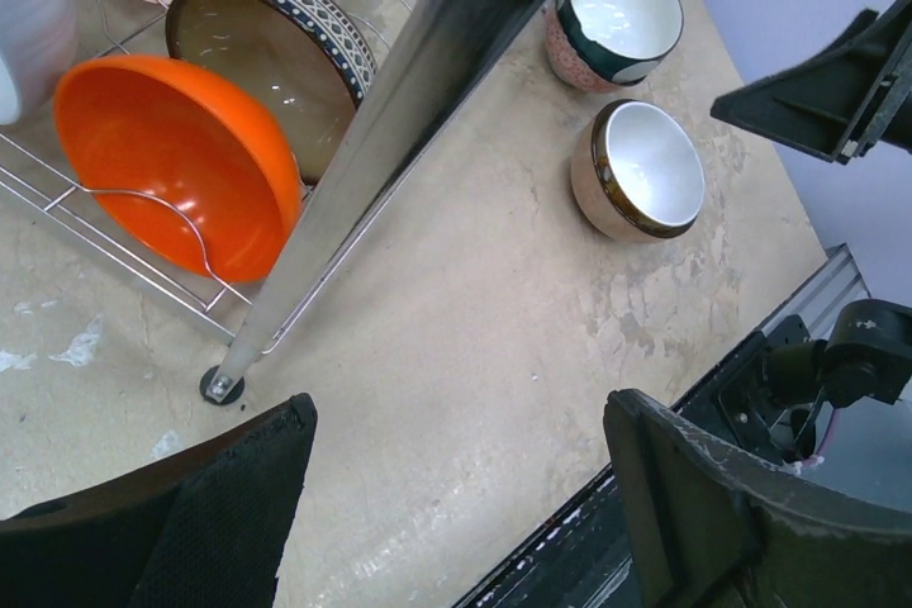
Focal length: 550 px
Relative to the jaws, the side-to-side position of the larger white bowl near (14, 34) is 0.177 metres to the left.
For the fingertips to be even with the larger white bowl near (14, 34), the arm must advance 0.135 metres.
